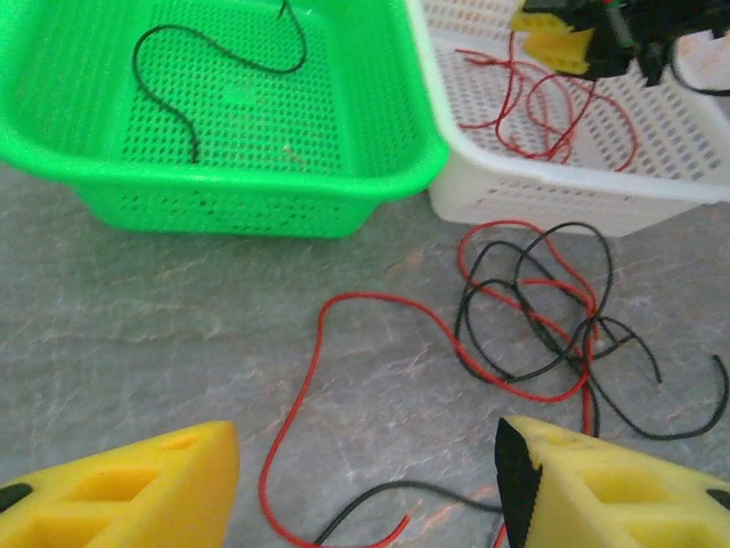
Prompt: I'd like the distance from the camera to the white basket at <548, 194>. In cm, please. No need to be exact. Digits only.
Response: 32

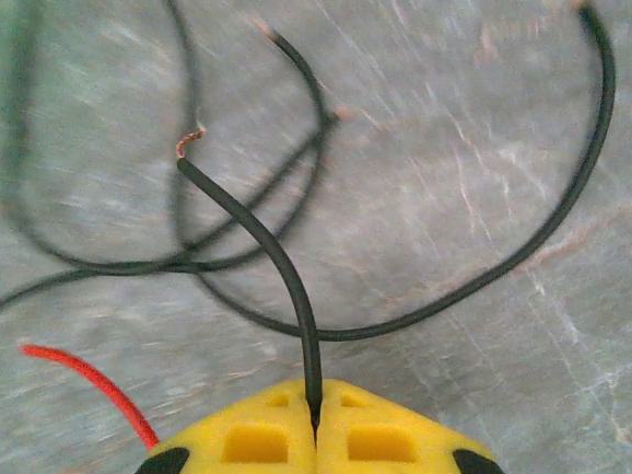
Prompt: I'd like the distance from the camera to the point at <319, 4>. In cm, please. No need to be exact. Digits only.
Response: 14

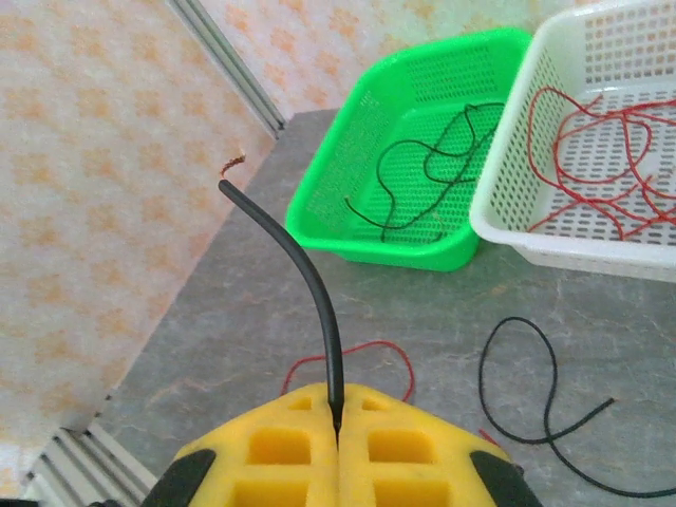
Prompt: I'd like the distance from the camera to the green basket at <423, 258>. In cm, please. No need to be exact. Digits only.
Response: 42

